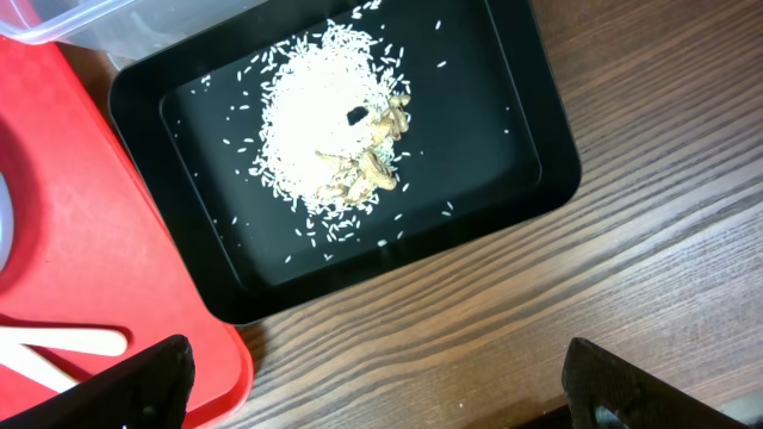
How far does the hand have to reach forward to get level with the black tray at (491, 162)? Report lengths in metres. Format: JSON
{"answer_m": 0.201}
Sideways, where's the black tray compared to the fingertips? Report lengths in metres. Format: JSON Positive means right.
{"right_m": 0.082}
